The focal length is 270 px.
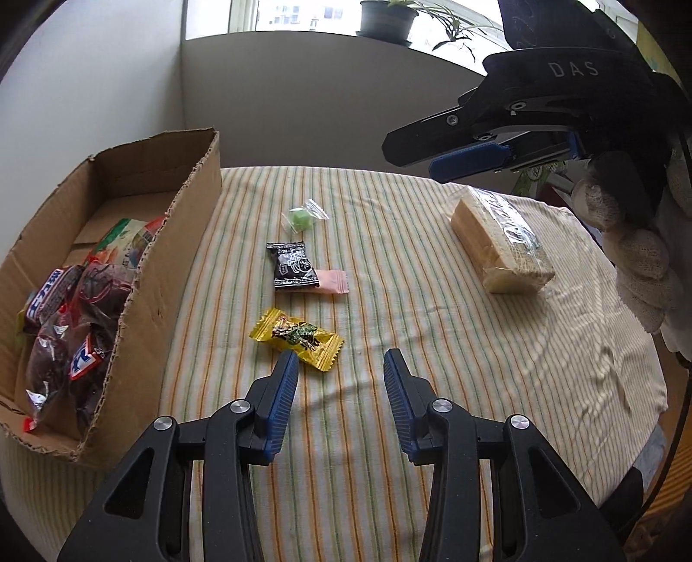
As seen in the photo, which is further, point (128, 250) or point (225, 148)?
point (225, 148)

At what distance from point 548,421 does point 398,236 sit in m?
0.197

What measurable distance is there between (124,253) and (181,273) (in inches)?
2.28

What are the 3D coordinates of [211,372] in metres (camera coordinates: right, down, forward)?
(-0.071, 0.047, 0.128)

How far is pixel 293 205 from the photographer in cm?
22.7

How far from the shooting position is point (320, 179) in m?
0.264

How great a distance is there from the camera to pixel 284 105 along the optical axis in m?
0.538

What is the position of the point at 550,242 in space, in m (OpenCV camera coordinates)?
(0.293, -0.062, 0.283)

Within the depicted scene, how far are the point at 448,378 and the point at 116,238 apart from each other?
0.879 ft

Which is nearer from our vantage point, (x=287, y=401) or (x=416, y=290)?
(x=287, y=401)

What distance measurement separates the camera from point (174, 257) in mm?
130

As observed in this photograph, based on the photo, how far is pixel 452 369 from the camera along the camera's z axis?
15.2cm

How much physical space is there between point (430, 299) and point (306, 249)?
0.099 meters

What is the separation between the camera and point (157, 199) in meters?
0.209

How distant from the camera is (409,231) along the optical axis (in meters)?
0.231

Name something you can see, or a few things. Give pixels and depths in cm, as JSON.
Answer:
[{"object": "yellow candy", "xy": [299, 337], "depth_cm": 14.4}, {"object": "pink candy", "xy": [331, 281], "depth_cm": 17.7}, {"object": "grey wall", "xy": [325, 100], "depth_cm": 54.3}, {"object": "cardboard box", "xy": [172, 241], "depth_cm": 12.3}, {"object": "wafer pack", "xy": [499, 241], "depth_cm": 19.0}, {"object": "black packet", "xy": [293, 265], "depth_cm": 17.2}]

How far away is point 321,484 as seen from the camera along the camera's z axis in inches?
3.98
